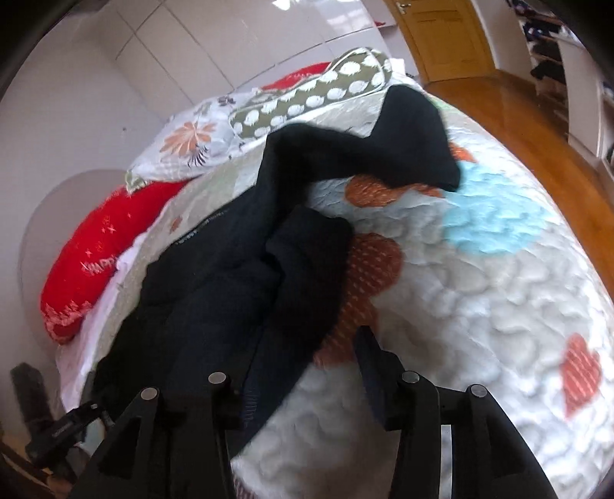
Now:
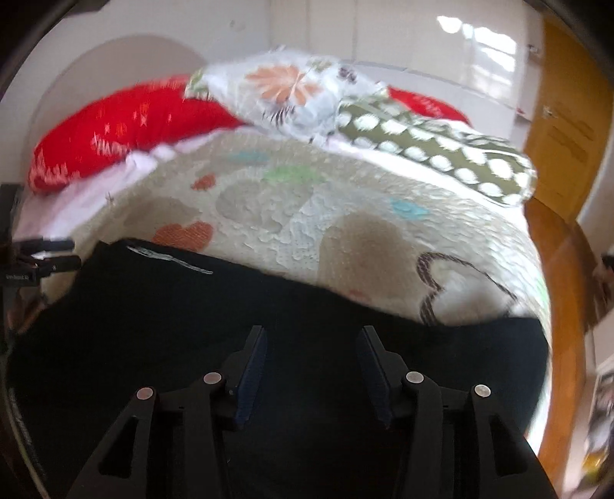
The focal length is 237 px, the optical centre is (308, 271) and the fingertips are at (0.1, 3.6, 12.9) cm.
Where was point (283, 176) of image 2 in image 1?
[219, 181]
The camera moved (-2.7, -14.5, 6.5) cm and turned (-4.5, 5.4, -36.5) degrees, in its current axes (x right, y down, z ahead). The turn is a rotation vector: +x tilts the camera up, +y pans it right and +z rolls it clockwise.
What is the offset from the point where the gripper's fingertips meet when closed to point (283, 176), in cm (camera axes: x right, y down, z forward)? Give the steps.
Match in image 1: (219, 181)
Lens distortion: too large to triangulate
Estimated depth ≈ 31.4 cm
Right of the camera ≈ -3.5 cm
Down from the camera ≈ -13.4 cm
From the fingertips = (right, down, depth) - fingertips = (-3.5, -13.4, 31.4) - (0.1, 3.6, 12.9) = (-3.6, -17.0, 18.5) cm
Would the fingertips close on that exact spot? no
